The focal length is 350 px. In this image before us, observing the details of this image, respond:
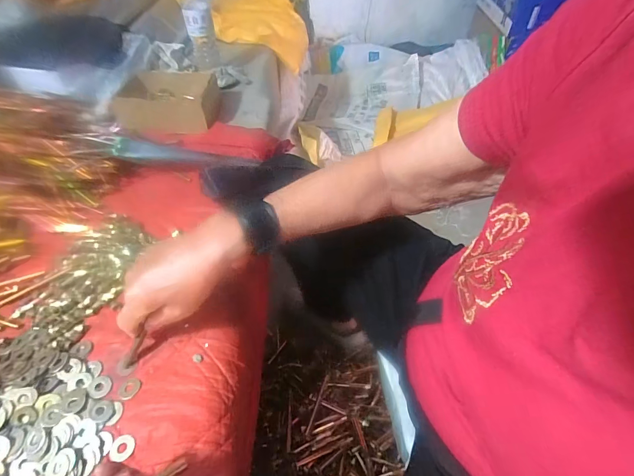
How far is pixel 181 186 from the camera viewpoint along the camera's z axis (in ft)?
1.94

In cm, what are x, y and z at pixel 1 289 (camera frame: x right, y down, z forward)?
(-41.0, 6.7, 45.1)

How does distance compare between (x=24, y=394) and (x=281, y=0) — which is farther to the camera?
(x=281, y=0)

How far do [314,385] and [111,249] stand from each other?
0.43 m

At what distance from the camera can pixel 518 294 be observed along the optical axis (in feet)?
0.80

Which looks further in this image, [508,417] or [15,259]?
[15,259]

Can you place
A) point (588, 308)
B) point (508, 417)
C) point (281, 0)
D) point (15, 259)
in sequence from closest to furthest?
point (588, 308), point (508, 417), point (15, 259), point (281, 0)

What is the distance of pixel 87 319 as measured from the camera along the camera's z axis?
418 mm

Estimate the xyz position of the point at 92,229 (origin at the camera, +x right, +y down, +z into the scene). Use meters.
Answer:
(-0.338, -0.014, 0.522)

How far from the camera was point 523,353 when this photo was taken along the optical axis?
24.0 centimetres

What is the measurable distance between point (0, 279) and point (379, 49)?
5.635ft

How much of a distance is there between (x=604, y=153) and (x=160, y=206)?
0.55 m

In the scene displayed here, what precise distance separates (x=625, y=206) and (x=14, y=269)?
65.9 centimetres

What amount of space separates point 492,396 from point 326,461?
377 mm

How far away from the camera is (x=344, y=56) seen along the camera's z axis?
68.33 inches

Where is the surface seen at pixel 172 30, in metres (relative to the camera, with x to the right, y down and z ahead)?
(-0.413, -0.594, 0.993)

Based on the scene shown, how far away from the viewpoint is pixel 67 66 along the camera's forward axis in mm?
774

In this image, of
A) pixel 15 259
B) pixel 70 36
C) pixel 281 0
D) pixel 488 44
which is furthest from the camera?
pixel 488 44

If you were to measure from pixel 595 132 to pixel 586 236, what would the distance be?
0.206ft

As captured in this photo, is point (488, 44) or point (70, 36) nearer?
point (70, 36)

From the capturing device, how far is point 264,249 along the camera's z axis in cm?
33.1

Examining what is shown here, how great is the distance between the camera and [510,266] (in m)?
0.25

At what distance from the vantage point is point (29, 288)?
17.69 inches
